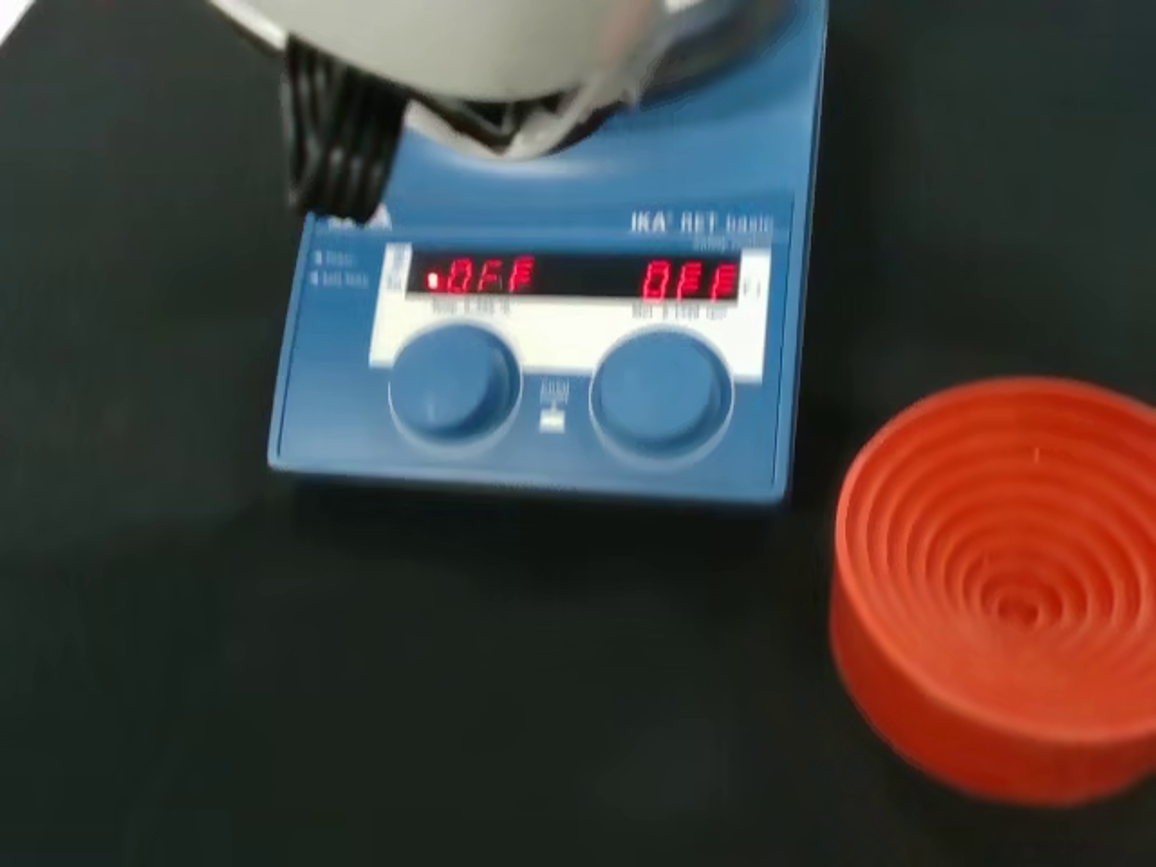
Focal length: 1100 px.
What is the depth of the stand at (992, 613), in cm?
27.4
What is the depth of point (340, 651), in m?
0.326
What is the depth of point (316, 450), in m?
0.335
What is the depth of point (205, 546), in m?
0.352
